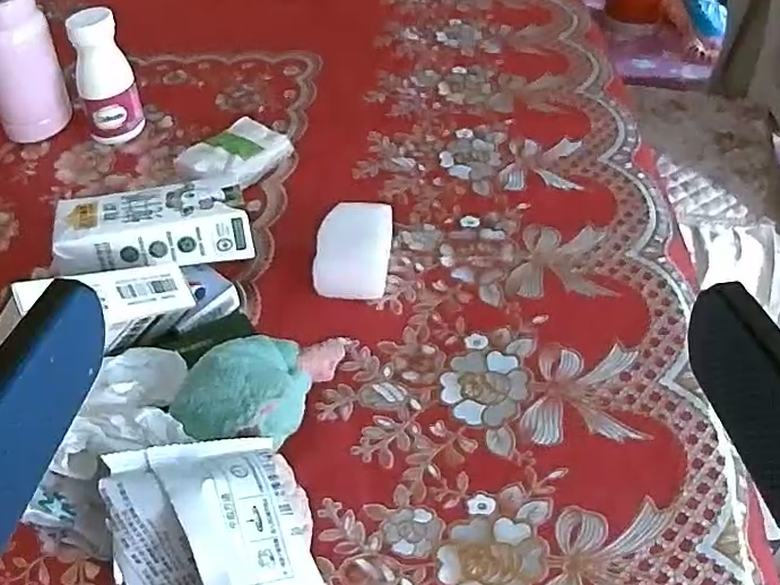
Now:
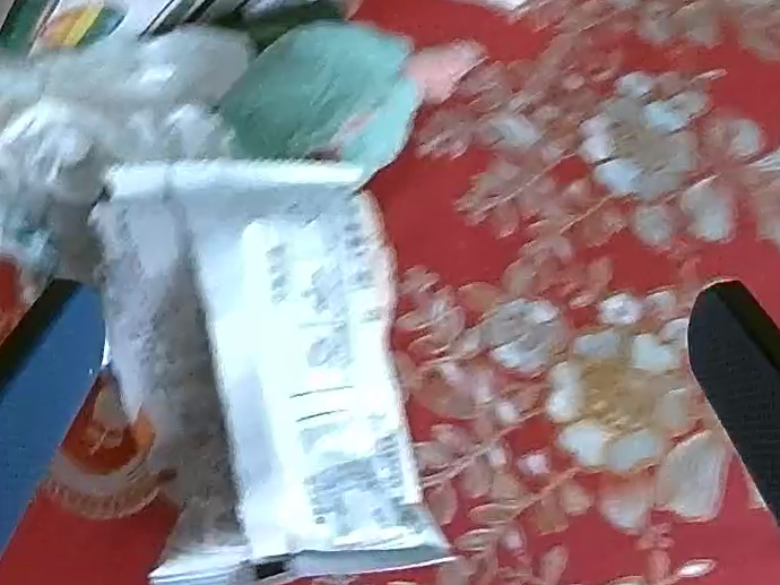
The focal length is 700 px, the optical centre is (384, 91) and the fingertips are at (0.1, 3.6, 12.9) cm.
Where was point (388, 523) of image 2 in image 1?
out of view
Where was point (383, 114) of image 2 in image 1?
[285, 400]
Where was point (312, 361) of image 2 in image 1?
[261, 563]
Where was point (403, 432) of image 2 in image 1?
out of view
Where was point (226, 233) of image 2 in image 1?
[191, 488]
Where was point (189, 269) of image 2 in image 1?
[170, 513]
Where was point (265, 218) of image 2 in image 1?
[215, 476]
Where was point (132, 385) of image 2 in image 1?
out of view
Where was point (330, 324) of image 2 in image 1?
[269, 538]
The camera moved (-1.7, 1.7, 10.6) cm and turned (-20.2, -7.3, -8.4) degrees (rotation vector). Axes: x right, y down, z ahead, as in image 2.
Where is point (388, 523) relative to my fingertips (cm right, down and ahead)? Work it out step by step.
Match in image 1: out of view, so can't triangulate
Depth by eye: about 16.0 cm
Right of the camera: about 0.1 cm
Down from the camera: about 11.4 cm
From the fingertips = (right, down, depth) - fingertips = (0.1, 11.4, 16.0) - (0.1, 3.6, 12.9) = (0.0, 7.8, 3.1) cm
If I closed now, would that point be between the fingertips? no
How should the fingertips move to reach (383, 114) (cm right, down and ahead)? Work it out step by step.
Match in image 1: (285, 400)
Lens distortion: too large to triangulate
Depth by eye: about 21.8 cm
Right of the camera = (x - centre x) * depth / focal length = (383 - 384) * 21.8 / 700 = 0.0 cm
Down from the camera = (y - centre y) * depth / focal length = (114 - 91) * 21.8 / 700 = 0.7 cm
From the fingertips = (right, down, depth) - fingertips = (0.0, 0.7, 21.8) - (0.1, 3.6, 12.9) = (-0.1, -2.9, 8.9) cm
If I closed now, would that point be between the fingertips? no
